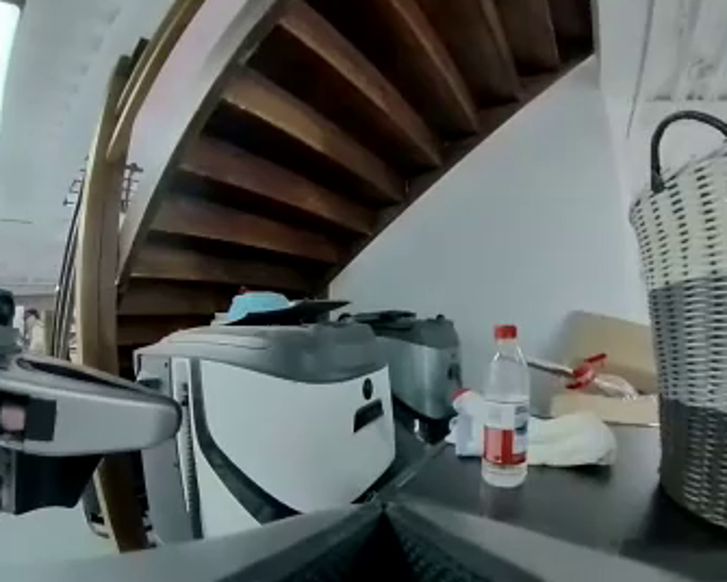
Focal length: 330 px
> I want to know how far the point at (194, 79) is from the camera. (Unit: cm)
Around 92.7 centimeters.
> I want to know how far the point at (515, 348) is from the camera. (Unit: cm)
Around 40.7 centimeters.
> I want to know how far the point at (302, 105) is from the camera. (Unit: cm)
Around 119.5 centimeters.
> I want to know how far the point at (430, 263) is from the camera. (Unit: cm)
Around 180.7 centimeters.
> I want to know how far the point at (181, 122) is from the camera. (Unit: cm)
Around 94.2 centimeters.
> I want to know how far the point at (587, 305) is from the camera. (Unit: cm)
Around 141.4 centimeters.
